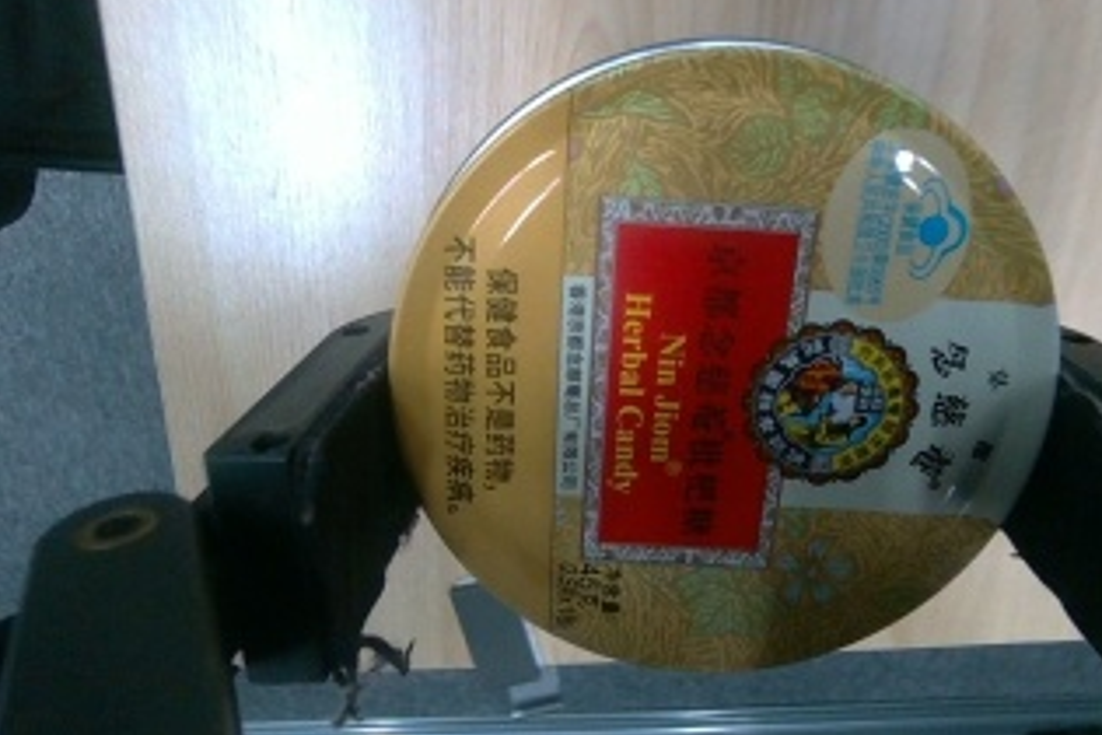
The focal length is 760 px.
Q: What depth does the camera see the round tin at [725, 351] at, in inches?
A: 2.9 inches
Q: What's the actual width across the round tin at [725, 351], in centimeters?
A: 6.5 centimeters
